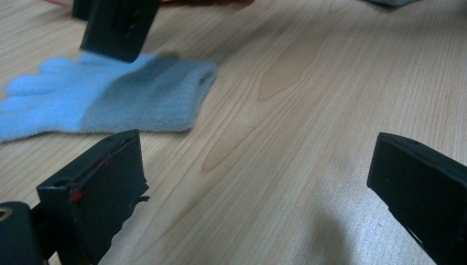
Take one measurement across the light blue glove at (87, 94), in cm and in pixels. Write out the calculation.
True size ≈ 13.4 cm
Opposite edges: (4, 99), (208, 88)
Size in pixels = √((208 - 4)² + (99 - 88)²) = 204 px
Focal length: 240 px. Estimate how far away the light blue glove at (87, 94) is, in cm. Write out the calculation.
Distance = focal length · true size / size in pixels = 240 · 13.4 / 204 = 15.8 cm
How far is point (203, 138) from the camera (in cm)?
13.8
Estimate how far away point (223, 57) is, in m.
0.183
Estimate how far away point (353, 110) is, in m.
0.147
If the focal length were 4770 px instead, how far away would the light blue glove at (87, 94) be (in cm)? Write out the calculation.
Distance = focal length · true size / size in pixels = 4770 · 13.4 / 204 = 313.3 cm
